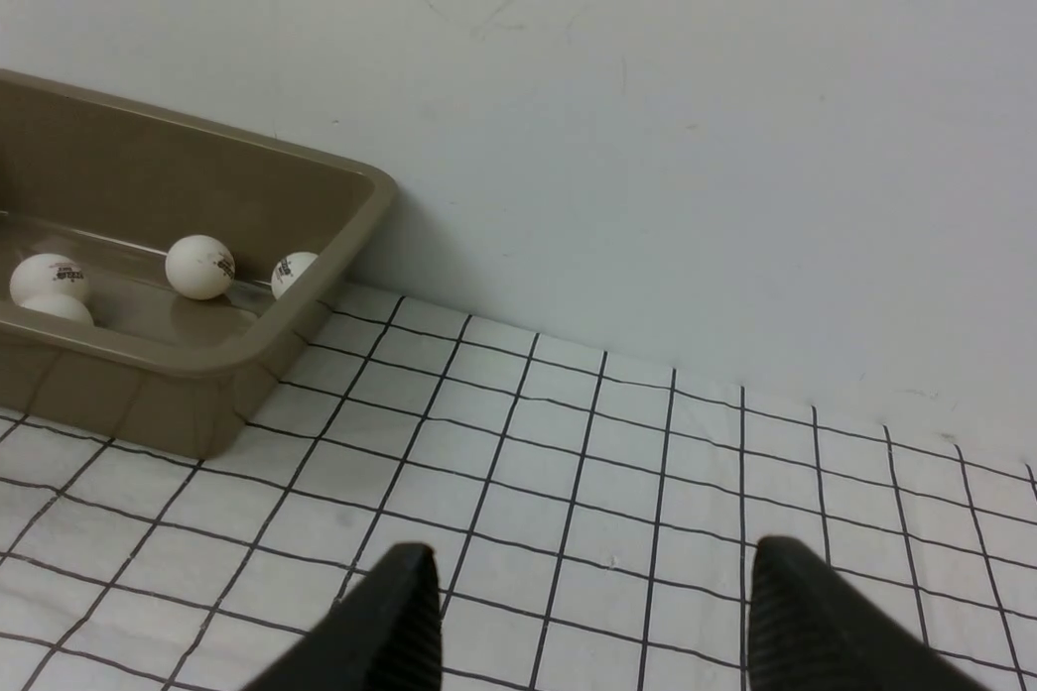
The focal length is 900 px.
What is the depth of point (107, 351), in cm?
39.0
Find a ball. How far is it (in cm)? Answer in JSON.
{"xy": [197, 259], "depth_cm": 54.2}
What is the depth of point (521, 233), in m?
0.572
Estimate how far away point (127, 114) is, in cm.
54.5
